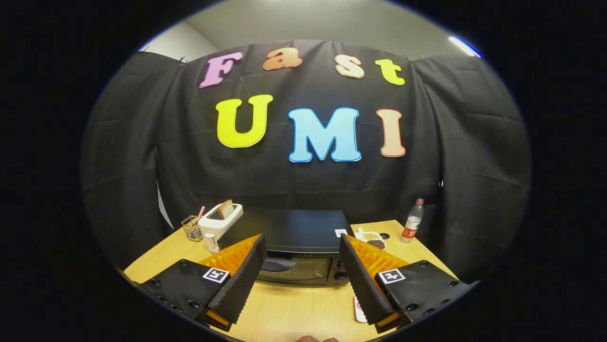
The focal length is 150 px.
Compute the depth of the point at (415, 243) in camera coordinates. The point at (415, 243) has a depth from the camera of 0.454 m.
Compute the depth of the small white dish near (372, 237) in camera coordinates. The small white dish near (372, 237) has a depth from the camera of 0.537 m.
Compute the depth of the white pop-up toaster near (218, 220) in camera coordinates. The white pop-up toaster near (218, 220) has a depth from the camera of 0.403 m.
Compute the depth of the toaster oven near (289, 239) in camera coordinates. The toaster oven near (289, 239) has a depth from the camera of 0.306 m.
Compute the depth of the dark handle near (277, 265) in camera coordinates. The dark handle near (277, 265) has a depth from the camera of 0.227 m.
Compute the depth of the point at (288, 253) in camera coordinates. The point at (288, 253) has a depth from the camera of 0.260 m.
